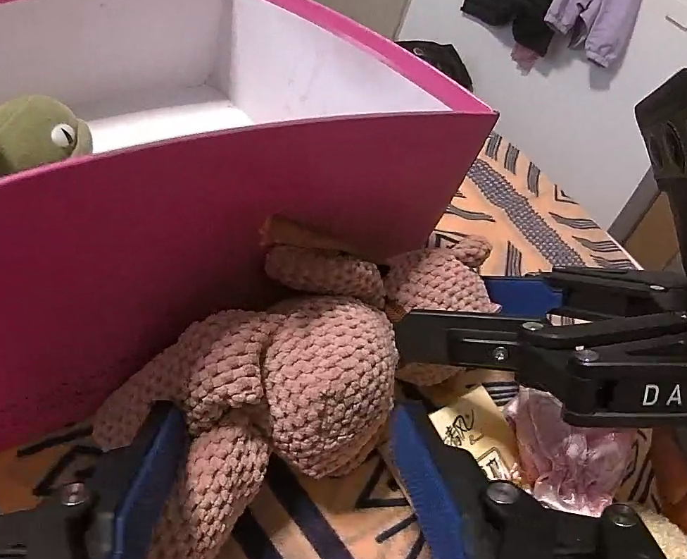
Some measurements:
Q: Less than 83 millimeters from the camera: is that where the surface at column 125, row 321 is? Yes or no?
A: no
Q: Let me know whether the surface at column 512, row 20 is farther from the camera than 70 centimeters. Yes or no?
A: yes
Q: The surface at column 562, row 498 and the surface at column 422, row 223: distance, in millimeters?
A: 131 millimeters
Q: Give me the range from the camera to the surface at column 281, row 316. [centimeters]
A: 12.5 centimeters
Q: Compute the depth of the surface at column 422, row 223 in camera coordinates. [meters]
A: 0.198 meters
